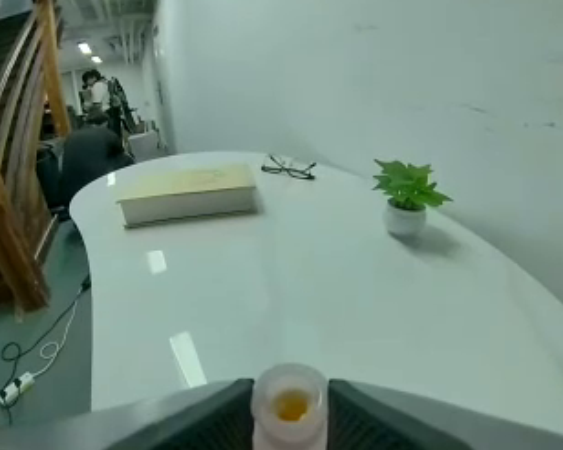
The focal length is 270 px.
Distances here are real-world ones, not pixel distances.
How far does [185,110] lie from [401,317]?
2.440 metres

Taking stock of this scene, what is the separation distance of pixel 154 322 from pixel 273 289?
127 millimetres

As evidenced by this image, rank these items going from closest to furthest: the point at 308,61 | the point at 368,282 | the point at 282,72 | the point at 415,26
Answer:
the point at 368,282
the point at 415,26
the point at 308,61
the point at 282,72

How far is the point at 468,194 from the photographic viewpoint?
1.290 ft

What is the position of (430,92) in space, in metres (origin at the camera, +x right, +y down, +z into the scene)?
(0.254, -0.231, 0.417)

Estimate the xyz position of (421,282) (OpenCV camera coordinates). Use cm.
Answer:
(16.1, 6.5, 29.1)

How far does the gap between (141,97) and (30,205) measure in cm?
322.1

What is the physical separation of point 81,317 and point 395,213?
5.099 feet

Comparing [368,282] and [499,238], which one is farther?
[499,238]

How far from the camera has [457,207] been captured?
1.360 feet

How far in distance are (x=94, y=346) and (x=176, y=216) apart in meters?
0.253

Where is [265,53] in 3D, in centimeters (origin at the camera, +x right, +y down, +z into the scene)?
(-5.5, -58.9, 87.0)

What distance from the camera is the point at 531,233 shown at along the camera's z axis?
12.03 inches

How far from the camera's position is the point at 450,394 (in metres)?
0.172

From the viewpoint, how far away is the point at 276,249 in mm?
360

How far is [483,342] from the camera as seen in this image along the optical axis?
8.19 inches

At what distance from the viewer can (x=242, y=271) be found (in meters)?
0.320

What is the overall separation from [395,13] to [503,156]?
327mm

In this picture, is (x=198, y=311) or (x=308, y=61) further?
(x=308, y=61)

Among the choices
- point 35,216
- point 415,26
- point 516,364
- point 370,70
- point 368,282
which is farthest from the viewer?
point 35,216

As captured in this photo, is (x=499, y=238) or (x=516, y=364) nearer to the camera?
(x=516, y=364)

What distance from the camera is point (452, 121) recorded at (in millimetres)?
395

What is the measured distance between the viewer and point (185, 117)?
226.3 centimetres
